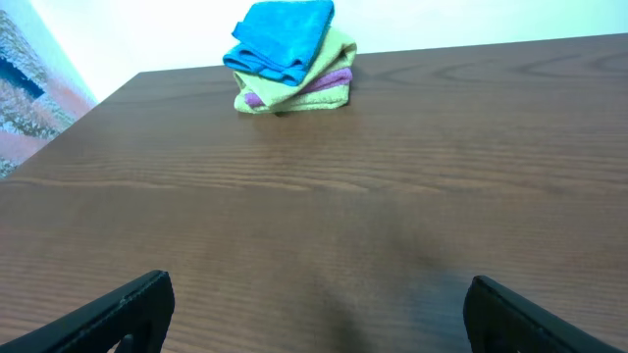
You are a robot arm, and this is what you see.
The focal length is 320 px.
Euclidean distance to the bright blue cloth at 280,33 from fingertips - 41 centimeters
